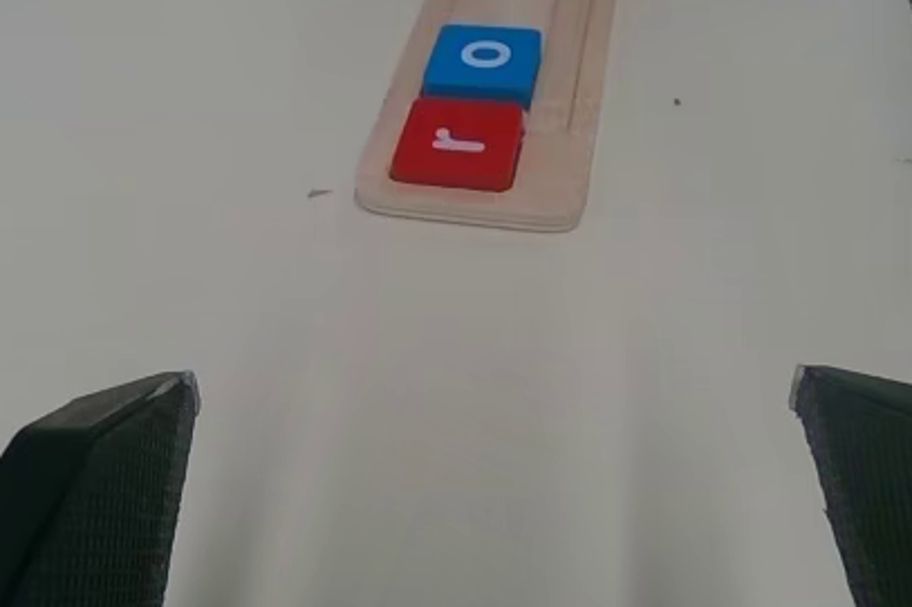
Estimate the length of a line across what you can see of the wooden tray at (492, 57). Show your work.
Real size ≈ 6.9 cm
Opposite edges: (407, 45), (604, 73)
Size in pixels = √((604 - 407)² + (73 - 45)²) = 199 px
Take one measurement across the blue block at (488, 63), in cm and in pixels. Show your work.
Real size ≈ 3.6 cm
Opposite edges: (431, 56), (538, 70)
Size in pixels = √((538 - 431)² + (70 - 56)²) = 108 px
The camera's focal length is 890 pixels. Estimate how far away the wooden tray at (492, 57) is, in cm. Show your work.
Distance = focal length · real size / size in pixels = 890 · 6.9 / 199 = 30.9 cm
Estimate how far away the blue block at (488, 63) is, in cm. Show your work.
Distance = focal length · real size / size in pixels = 890 · 3.6 / 108 = 29.7 cm
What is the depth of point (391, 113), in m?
0.28
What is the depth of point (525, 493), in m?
0.20
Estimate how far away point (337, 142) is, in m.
0.28
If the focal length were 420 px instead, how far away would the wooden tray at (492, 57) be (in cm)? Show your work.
Distance = focal length · real size / size in pixels = 420 · 6.9 / 199 = 14.6 cm
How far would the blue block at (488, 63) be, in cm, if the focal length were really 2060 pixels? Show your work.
Distance = focal length · real size / size in pixels = 2060 · 3.6 / 108 = 68.7 cm
